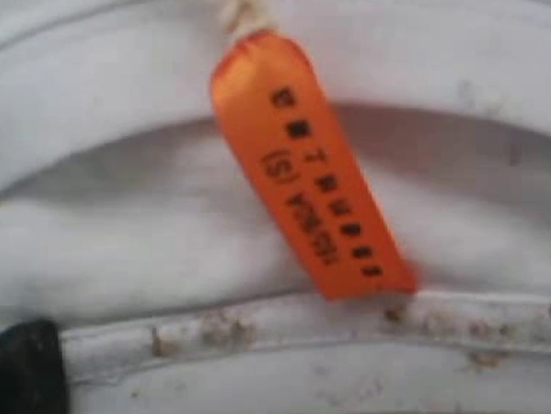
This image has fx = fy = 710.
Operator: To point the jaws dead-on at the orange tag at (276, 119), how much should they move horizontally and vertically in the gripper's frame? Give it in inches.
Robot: Approximately 0 inches to the left and 2 inches up.
